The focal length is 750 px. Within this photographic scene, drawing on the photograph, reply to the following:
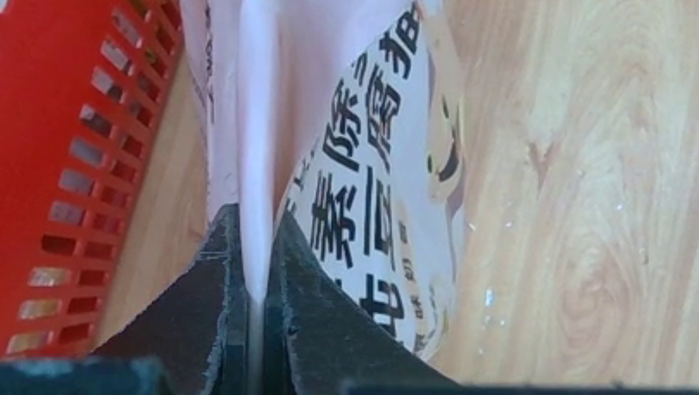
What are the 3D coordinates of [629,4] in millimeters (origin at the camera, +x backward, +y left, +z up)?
(-402, -145, 102)

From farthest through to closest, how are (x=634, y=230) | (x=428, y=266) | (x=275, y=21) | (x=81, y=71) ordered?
(x=634, y=230)
(x=81, y=71)
(x=428, y=266)
(x=275, y=21)

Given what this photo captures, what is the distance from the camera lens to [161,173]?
41.4cm

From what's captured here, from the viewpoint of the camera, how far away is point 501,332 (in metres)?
0.389

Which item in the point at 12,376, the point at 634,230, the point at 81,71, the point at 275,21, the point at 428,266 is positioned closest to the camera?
the point at 12,376

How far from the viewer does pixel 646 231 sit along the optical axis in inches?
15.20

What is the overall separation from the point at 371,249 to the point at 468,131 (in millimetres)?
205

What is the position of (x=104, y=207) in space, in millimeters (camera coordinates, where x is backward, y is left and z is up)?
(-350, 118, -5)

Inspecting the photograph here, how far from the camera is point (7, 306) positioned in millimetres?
283

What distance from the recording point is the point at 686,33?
1.299 ft

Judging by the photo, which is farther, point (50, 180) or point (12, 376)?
point (50, 180)

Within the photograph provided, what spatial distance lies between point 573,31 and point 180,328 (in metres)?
0.358

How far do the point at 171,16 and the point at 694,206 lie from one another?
0.275 meters

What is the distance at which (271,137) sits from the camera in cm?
13.1

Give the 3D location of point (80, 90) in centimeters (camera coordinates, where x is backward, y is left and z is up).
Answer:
(-29.0, 10.9, 4.3)

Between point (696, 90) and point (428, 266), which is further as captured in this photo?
point (696, 90)

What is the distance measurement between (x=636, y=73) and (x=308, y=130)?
30.7 cm

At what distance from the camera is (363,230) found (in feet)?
0.688

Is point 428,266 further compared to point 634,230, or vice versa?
point 634,230

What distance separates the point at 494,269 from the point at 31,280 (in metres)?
0.224

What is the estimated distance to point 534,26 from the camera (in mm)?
407

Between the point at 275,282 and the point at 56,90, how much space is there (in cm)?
19.6

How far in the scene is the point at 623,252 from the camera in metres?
0.386
